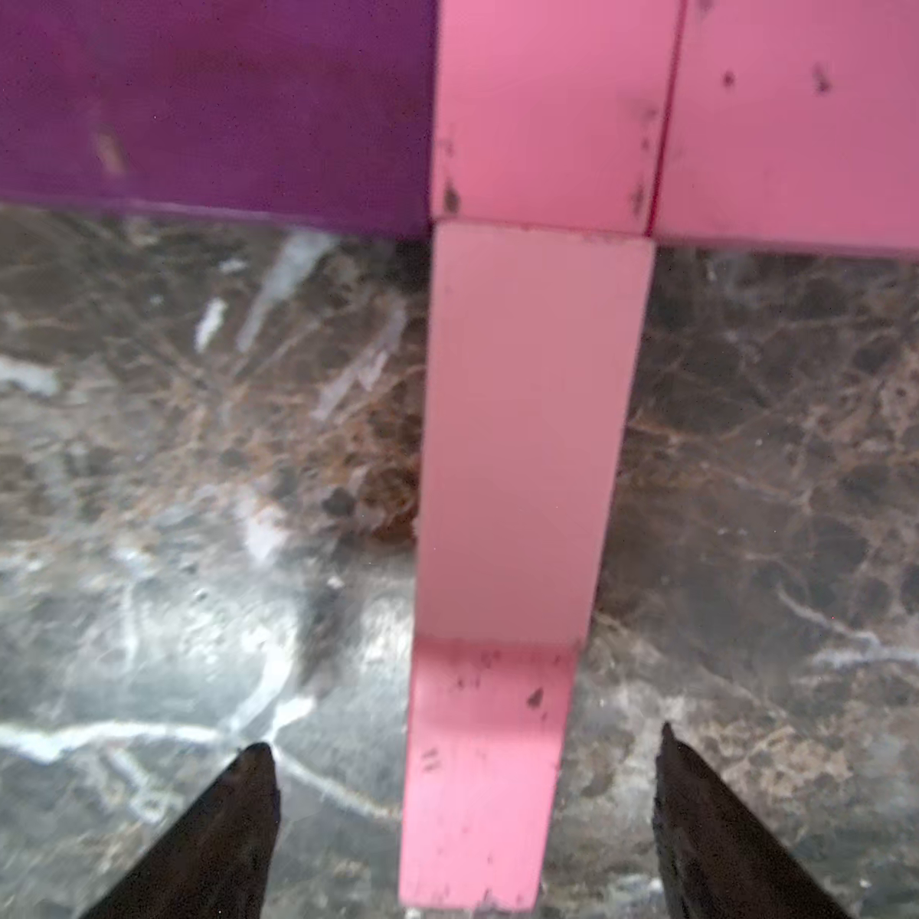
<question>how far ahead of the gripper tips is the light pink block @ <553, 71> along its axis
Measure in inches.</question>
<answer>0.5 in</answer>
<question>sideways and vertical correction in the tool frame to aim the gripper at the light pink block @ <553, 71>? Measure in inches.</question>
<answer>0.4 in right and 4.0 in up</answer>
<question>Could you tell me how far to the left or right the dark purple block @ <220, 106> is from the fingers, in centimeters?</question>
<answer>3.0 cm left</answer>
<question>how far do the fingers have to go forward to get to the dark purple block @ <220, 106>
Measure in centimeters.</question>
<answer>1.3 cm</answer>
